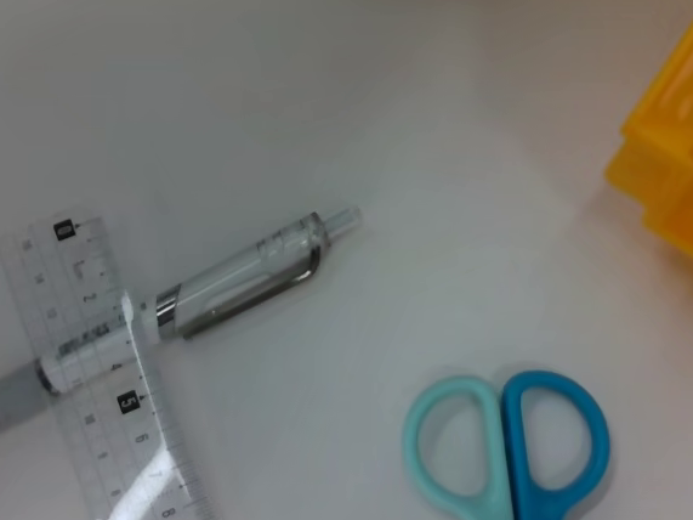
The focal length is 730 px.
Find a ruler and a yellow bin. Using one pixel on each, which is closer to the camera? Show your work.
Ruler: at (153, 515), depth ≈ 19.1 cm
Yellow bin: at (669, 164), depth ≈ 15.2 cm
Depths: 15.2 < 19.1
Answer: yellow bin
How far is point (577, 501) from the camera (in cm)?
18.5
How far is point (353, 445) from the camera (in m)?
0.195
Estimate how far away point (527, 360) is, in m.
0.199
